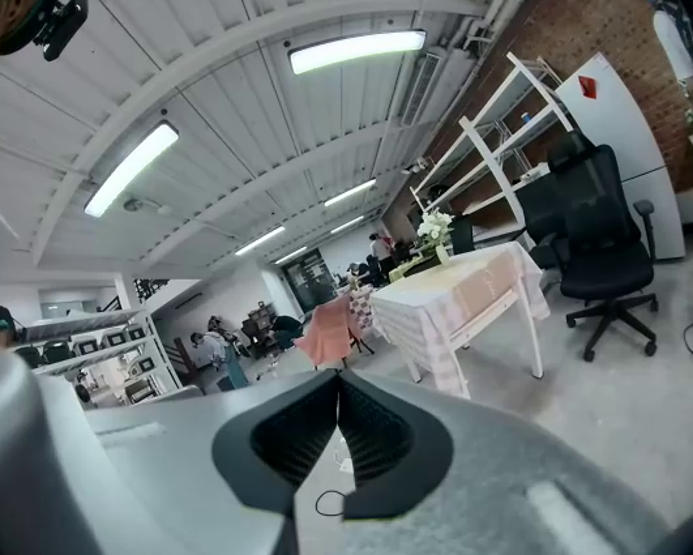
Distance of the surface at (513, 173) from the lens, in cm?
Roughly 197.7 centimetres.
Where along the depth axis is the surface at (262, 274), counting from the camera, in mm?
It's roughly 5153 millimetres from the lens.
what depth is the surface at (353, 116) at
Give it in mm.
The depth is 2296 millimetres.
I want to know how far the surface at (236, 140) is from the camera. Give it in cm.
It's about 179.7 centimetres away.
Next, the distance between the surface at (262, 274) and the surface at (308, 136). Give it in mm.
Somewhere around 3819 millimetres.
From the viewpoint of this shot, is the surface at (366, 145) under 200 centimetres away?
no
